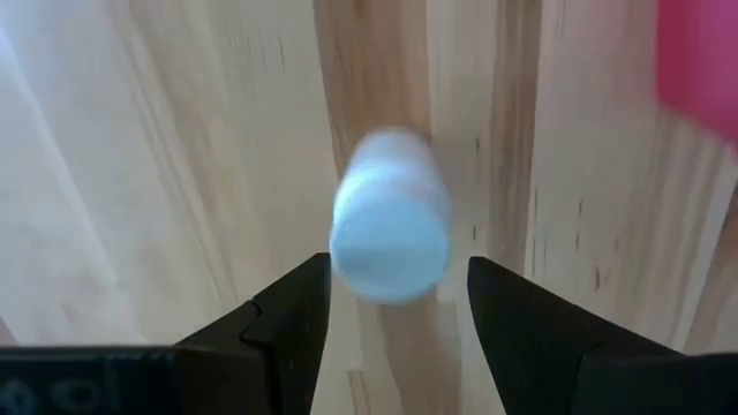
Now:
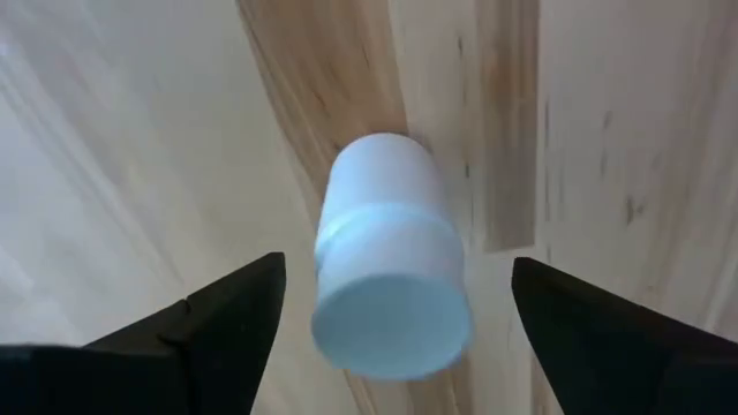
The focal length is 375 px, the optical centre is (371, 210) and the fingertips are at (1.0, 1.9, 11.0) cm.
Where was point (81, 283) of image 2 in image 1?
[155, 284]
